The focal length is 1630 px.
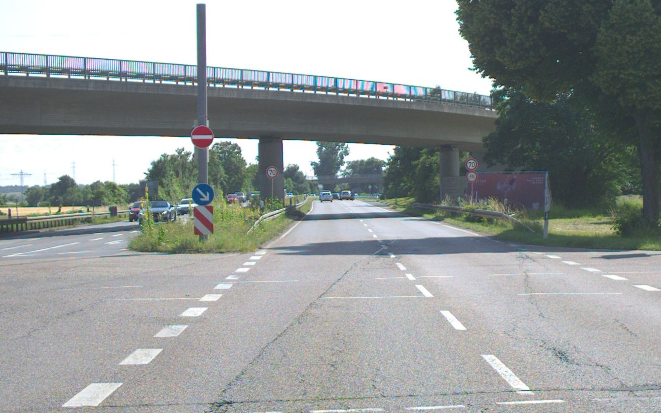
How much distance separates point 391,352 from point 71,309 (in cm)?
719

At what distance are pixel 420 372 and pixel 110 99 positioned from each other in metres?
67.3

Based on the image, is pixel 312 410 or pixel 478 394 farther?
pixel 478 394

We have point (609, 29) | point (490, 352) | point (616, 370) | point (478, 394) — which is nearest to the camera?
point (478, 394)

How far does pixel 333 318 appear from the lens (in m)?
20.1

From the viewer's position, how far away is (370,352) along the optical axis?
15.6 metres

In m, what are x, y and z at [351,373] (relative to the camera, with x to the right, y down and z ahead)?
(0.18, 1.40, 13.73)

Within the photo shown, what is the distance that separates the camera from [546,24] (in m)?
51.4

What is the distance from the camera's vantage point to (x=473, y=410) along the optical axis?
11456 millimetres

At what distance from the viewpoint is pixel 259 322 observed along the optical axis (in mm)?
19340

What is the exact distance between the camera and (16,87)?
71726 mm

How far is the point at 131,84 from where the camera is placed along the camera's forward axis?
7608 cm

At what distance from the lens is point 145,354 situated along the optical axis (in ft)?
50.5

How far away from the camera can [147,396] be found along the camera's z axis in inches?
481

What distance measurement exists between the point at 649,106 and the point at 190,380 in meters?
43.0

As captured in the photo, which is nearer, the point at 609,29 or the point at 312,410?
the point at 312,410

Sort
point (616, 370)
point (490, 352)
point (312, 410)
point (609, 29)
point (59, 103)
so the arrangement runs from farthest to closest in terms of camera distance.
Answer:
point (59, 103), point (609, 29), point (490, 352), point (616, 370), point (312, 410)

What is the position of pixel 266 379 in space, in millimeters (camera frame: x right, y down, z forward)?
(-525, 1410, 13336)

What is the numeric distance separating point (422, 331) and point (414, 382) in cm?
499

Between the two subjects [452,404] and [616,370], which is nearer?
[452,404]

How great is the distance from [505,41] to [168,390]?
41.4 m

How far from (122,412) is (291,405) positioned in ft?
3.96

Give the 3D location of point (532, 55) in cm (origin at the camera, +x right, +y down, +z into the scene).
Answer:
(643, -478, 5170)
